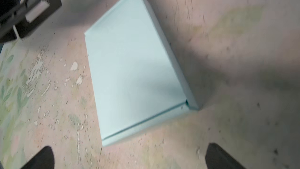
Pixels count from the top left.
Expressed in the hand's own frame, the displacement to the box at <132, 70> is 0.8 centimeters to the right, 0.1 centimeters up and 8.9 centimeters forward.
